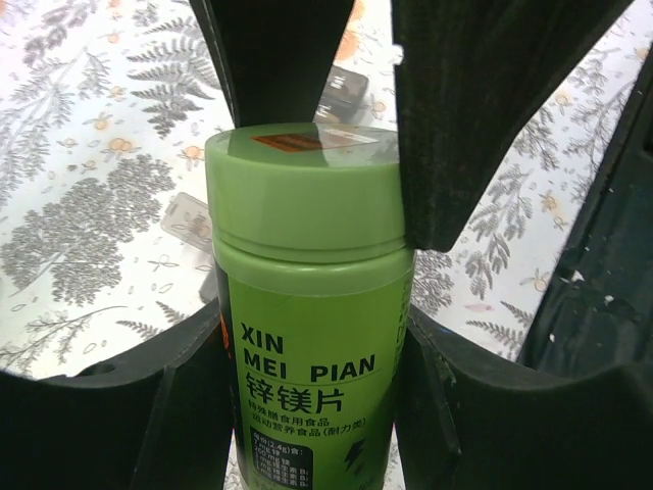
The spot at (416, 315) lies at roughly 11.1 cm from the camera.
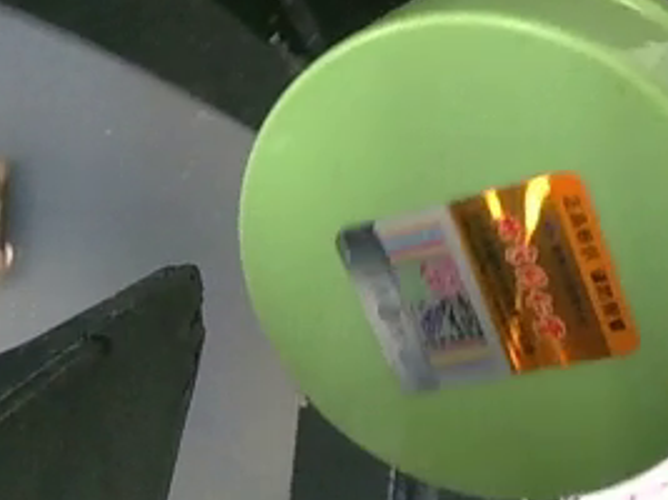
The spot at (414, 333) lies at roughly 9.6 cm from the camera.
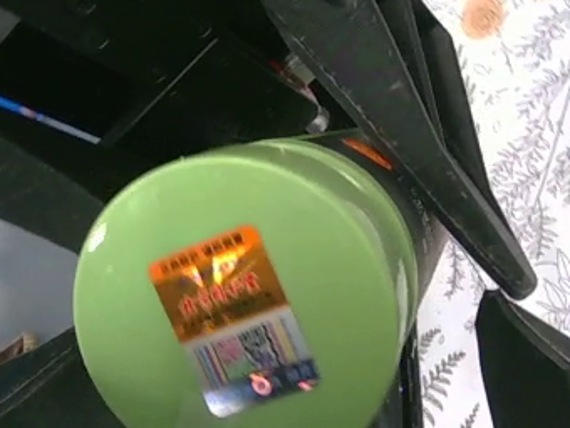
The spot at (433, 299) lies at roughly 37.7 cm from the camera.
